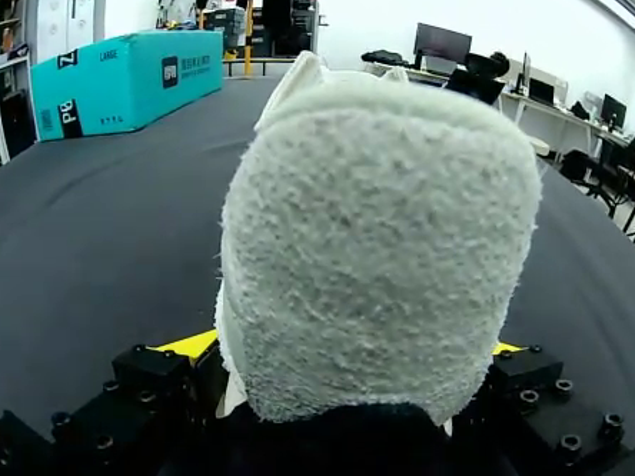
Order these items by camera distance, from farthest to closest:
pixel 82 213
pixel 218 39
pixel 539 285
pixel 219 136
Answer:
pixel 218 39, pixel 219 136, pixel 82 213, pixel 539 285

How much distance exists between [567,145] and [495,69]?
219.6 centimetres

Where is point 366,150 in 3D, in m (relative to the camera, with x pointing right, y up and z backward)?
(0.007, 0.012, -0.041)

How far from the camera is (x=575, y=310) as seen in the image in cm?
14.4

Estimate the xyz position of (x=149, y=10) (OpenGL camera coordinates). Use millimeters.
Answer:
(-2052, 2596, -2370)

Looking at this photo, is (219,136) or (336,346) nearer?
(336,346)

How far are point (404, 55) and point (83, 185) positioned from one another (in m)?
3.181

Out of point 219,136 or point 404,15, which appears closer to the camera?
point 219,136

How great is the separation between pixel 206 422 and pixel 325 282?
62mm

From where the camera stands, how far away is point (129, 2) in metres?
2.112

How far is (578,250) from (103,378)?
35.3 cm

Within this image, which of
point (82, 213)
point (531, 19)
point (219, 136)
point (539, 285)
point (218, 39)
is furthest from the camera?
point (531, 19)

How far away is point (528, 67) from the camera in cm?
222.1

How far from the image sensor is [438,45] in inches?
95.39

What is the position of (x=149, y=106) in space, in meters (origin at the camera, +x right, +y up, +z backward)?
(-0.280, 0.209, -0.406)

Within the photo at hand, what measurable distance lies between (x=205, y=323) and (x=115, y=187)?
197mm

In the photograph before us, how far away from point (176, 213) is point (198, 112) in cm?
35.2

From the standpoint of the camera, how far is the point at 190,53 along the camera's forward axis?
493mm

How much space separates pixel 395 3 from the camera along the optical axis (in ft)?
7.527

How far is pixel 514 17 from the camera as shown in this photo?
7.034ft

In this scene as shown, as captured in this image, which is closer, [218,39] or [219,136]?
[219,136]

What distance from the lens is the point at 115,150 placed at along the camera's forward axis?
323 millimetres

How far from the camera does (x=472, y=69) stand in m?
1.712
